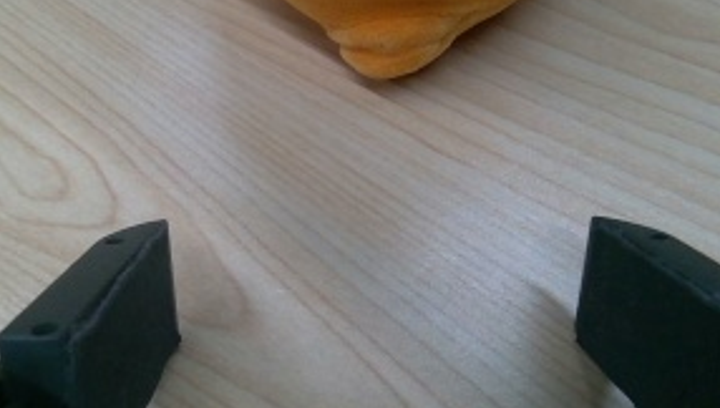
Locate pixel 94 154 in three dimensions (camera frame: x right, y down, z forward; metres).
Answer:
(-0.061, -0.011, 0.122)

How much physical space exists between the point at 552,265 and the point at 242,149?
0.234ft

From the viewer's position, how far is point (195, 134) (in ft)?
0.413

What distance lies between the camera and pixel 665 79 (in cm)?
14.1

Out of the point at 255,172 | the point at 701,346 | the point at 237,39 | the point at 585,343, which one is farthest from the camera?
the point at 237,39

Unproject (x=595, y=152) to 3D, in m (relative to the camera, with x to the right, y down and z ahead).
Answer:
(0.054, -0.012, 0.128)

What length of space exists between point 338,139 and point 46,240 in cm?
6.7

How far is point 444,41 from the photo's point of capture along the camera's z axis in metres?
0.125

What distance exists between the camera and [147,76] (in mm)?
134

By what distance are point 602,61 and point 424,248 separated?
7.2 centimetres

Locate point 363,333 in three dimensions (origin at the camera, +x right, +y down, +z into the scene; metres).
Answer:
(0.001, 0.025, 0.104)

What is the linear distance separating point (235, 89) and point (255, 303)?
56 mm

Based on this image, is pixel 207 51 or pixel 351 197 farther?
pixel 207 51

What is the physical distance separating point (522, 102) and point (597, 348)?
6.6 cm

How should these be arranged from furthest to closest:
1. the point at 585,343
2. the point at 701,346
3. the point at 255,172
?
1. the point at 255,172
2. the point at 585,343
3. the point at 701,346

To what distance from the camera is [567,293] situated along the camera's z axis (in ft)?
0.362

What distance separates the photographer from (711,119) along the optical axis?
5.30 inches

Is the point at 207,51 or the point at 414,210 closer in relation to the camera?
the point at 414,210

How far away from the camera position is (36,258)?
10.9 cm

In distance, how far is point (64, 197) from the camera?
0.380 feet

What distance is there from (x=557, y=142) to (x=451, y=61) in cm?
3.3

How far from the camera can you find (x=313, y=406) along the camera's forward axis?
0.097 m

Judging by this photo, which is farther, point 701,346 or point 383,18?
point 383,18
